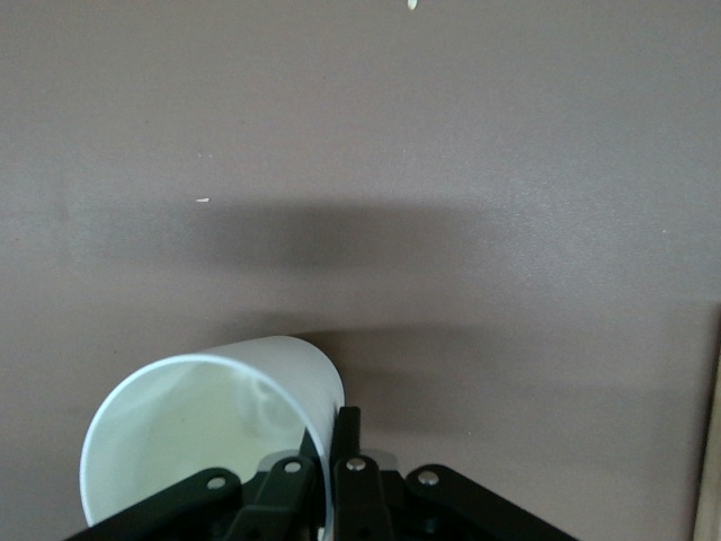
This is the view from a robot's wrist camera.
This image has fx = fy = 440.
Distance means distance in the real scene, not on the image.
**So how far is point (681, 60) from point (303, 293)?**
Approximately 18.2 centimetres.

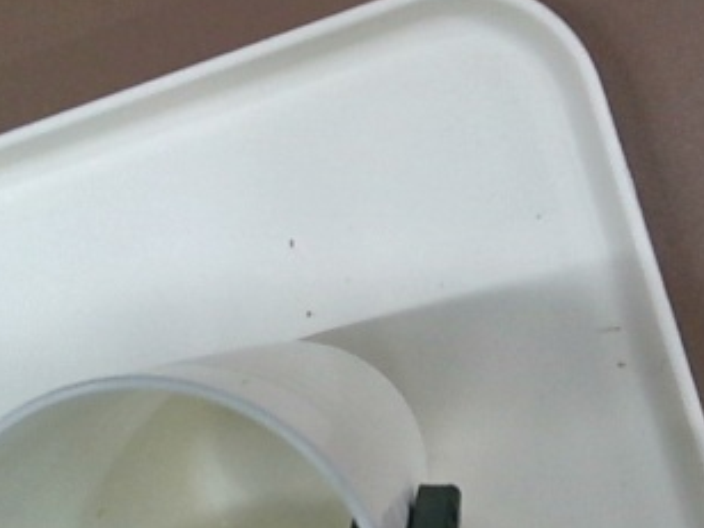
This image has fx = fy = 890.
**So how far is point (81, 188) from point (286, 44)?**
Approximately 6.5 centimetres.

